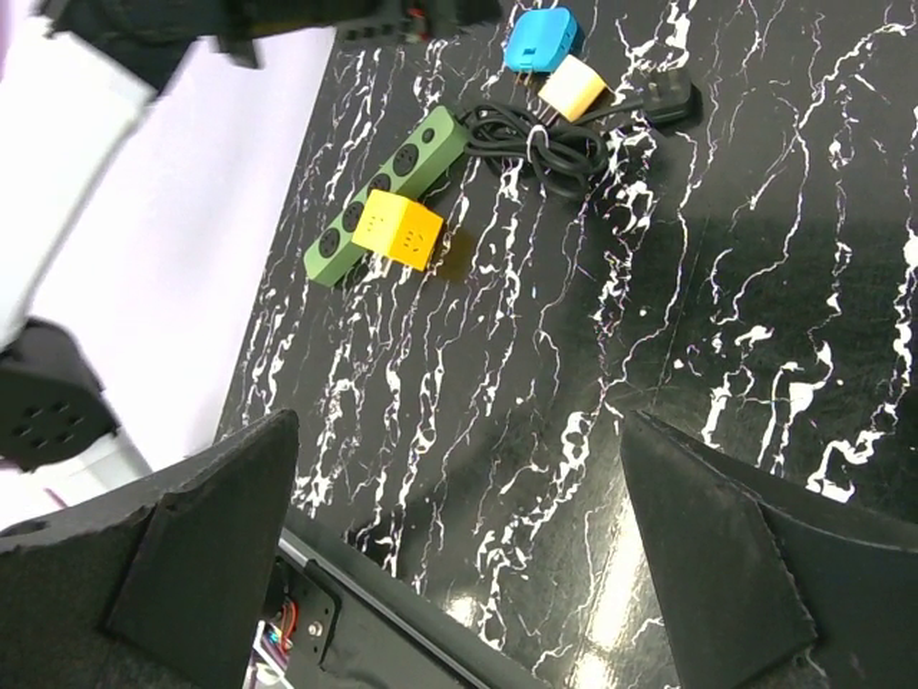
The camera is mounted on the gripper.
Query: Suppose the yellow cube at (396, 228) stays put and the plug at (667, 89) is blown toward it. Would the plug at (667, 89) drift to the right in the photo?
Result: no
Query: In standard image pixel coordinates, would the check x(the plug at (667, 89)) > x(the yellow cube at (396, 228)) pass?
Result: yes
